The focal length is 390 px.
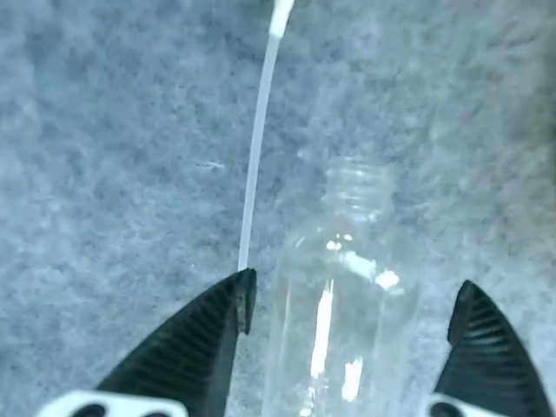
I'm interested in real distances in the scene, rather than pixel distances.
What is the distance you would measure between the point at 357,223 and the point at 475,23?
0.236 feet

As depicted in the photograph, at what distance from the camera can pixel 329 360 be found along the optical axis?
0.14 m

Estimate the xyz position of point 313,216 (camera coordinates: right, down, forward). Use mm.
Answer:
(8, 3, 134)

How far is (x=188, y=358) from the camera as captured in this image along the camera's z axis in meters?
0.09

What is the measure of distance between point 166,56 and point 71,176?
48mm

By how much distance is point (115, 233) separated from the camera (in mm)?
131

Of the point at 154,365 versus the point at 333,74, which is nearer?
the point at 154,365

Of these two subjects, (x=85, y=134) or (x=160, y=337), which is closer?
(x=160, y=337)

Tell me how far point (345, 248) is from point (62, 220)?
0.10 metres

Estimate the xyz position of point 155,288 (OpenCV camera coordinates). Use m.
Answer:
(-0.046, 0.028, 0.136)

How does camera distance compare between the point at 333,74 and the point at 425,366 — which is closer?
the point at 333,74

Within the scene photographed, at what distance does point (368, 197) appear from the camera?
0.13m

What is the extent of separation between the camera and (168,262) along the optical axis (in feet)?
0.44

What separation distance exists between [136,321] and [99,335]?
14 mm

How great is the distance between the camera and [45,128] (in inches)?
4.77

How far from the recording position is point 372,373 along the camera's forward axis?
0.491 ft

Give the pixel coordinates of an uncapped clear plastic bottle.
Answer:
(347, 225)

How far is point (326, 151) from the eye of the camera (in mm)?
127
